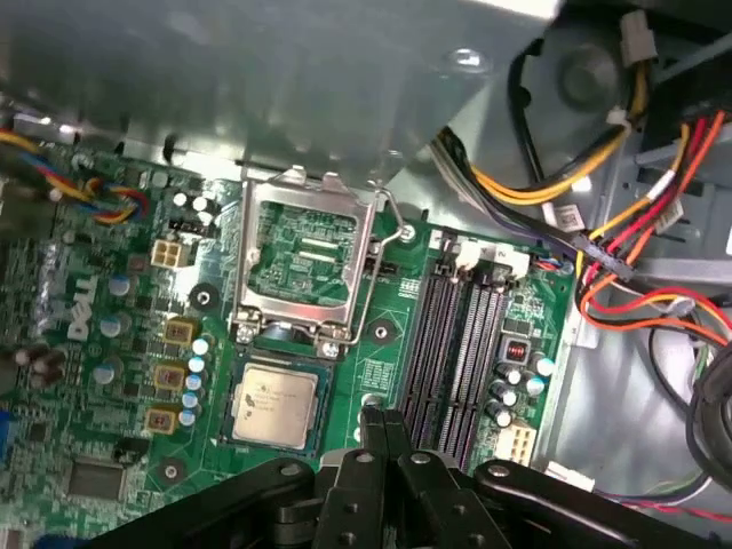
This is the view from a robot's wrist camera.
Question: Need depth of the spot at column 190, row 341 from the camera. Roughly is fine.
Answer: 7 inches

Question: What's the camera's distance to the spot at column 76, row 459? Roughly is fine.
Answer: 7 inches

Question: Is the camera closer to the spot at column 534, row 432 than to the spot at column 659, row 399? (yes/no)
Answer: Yes

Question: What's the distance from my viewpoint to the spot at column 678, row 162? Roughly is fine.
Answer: 6 inches

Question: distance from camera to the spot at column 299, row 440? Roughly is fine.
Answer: 7 inches

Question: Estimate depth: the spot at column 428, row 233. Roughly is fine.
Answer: 8 inches

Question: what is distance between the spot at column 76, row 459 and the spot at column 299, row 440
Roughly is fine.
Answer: 4 inches

